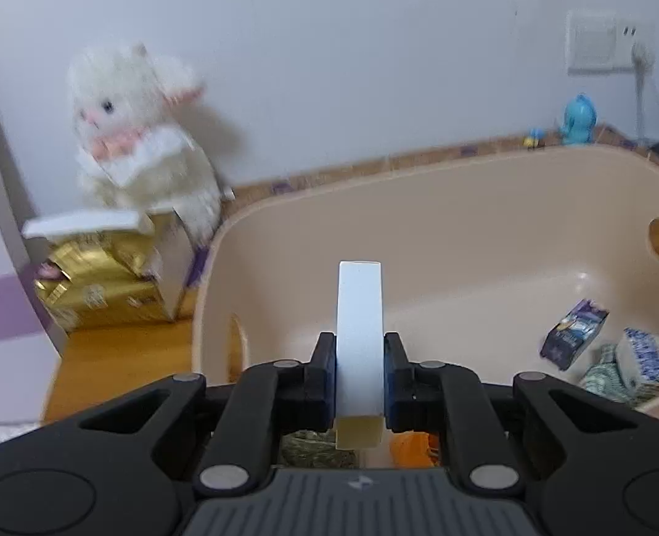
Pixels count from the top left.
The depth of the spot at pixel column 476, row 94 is 559 mm.
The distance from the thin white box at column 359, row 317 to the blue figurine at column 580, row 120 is 531 mm.
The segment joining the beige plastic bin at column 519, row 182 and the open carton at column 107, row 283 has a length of 348 mm.
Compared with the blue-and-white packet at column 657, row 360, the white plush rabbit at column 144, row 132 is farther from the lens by 205 mm.
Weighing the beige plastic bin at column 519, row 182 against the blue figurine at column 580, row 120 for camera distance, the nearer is the beige plastic bin.
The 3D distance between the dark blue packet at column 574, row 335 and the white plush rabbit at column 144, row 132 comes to 418 mm.
